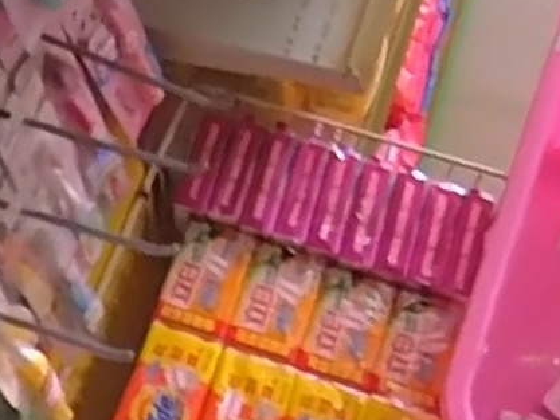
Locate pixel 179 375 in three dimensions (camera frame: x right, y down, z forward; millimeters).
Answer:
(-93, 151, 857)

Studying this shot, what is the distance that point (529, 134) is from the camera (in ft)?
3.645

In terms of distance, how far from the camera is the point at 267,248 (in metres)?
0.916

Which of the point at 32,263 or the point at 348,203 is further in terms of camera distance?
the point at 348,203

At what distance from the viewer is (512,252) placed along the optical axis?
118.1 cm

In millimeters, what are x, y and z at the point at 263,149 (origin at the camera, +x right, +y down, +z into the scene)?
(-17, -63, 967)

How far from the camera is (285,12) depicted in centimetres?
78.4

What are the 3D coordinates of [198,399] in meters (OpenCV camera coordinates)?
(-0.075, 0.171, 0.850)

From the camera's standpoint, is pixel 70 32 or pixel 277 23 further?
pixel 277 23

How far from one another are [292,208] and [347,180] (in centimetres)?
7.0

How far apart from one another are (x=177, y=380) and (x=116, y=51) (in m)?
0.325

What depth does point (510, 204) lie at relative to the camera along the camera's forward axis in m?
1.170

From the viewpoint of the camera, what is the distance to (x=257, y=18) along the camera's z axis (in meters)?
0.776

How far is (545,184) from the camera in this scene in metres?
1.147

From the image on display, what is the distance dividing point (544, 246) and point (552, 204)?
0.053m

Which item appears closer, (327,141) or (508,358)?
(327,141)

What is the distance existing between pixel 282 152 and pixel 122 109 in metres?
0.254

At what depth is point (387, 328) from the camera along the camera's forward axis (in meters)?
0.896

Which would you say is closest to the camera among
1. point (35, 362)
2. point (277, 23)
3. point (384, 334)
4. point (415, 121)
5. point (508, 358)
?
point (35, 362)

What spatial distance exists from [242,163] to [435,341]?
26.1cm

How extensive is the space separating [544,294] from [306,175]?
0.412 meters

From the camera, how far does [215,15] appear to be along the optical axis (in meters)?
0.772

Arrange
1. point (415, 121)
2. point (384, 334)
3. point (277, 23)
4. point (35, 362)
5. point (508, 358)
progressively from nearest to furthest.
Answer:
point (35, 362), point (277, 23), point (384, 334), point (508, 358), point (415, 121)
